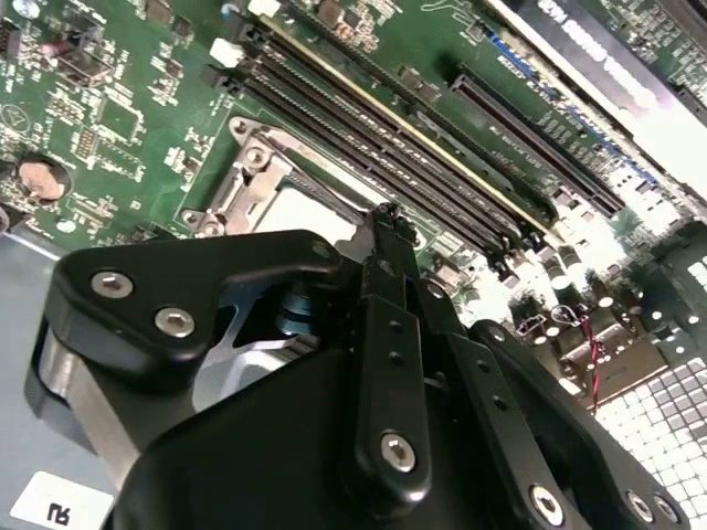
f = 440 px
Operator: quick q: the point at [496, 234] farther from cam than the point at [295, 465]?
Robot: yes
Operator: How far off is the point at [603, 371] from whoever took this picture (cm)? Digits only.
Robot: 21.9
Operator: Find which of the point at [706, 393] and the point at [304, 391] lies farther from the camera.
Robot: point at [706, 393]
Operator: How much is the distance from the point at [603, 371] to the point at [295, 465] (cm)? Digits only.
Robot: 20.9
Operator: Would you say the point at [646, 147] lies more than 5 centimetres from where the camera is?
Robot: yes
Operator: How distant is the point at [706, 393] from the point at [646, 147] (cm)? Digits only.
Robot: 13.2
Operator: dist the point at [496, 234] to the point at [304, 391] (cm)? Digits only.
Robot: 14.6
